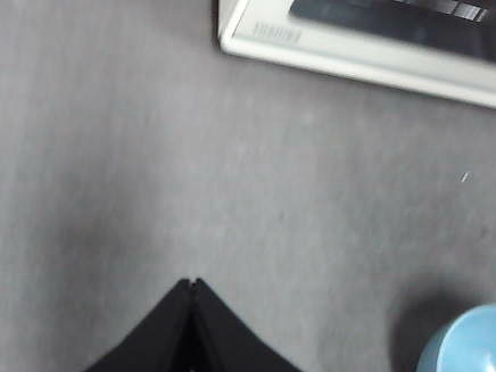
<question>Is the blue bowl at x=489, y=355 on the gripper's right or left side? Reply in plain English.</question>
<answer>The blue bowl? right.</answer>
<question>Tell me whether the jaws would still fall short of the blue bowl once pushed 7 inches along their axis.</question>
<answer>Yes</answer>
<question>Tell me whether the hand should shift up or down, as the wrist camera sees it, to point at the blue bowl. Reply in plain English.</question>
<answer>Direction: down.</answer>
